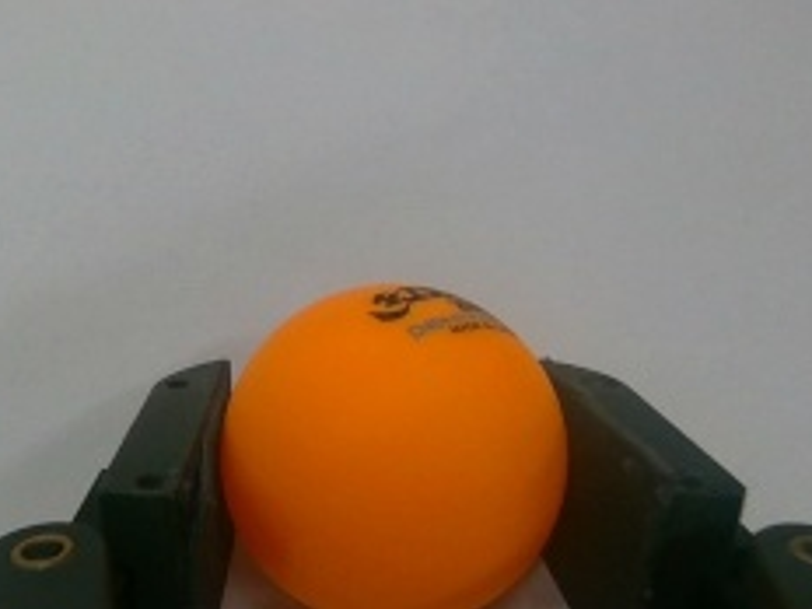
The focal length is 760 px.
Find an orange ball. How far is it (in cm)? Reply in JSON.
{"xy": [393, 435], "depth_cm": 6.6}
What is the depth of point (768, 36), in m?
0.16
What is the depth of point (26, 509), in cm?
11.0
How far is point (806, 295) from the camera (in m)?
0.13
